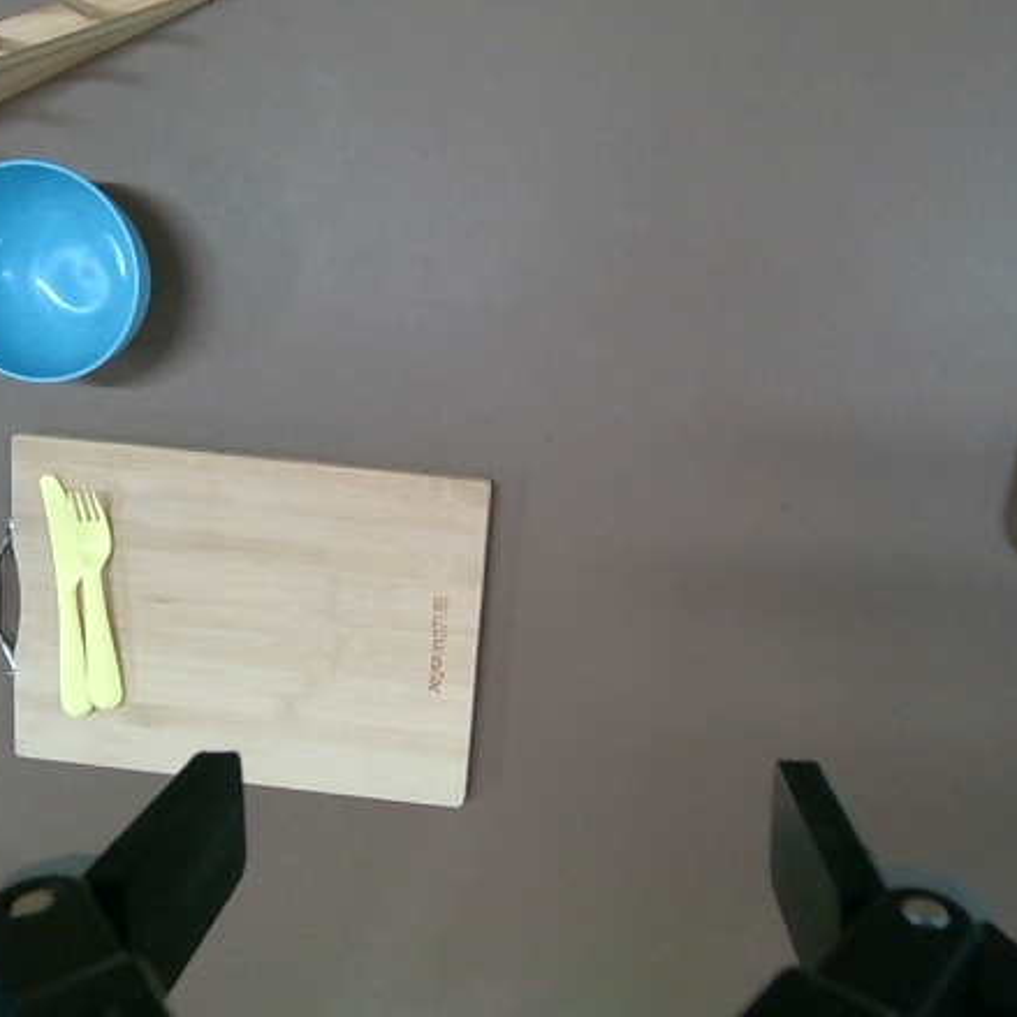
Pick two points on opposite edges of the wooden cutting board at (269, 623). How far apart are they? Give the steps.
True size: about 32.4 cm
Edge pixels: (22, 599), (477, 644)
Apparent size = sqrt((477 - 22)^2 + (644 - 599)^2) = 457 px
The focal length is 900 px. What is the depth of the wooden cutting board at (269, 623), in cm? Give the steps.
Distance = focal length * true size / apparent size = 900 * 32.4 / 457 = 63.8 cm
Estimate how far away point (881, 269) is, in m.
0.587
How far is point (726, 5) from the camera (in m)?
0.564
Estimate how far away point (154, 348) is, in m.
0.610
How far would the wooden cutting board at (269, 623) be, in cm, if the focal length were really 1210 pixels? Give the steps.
Distance = focal length * true size / apparent size = 1210 * 32.4 / 457 = 85.8 cm
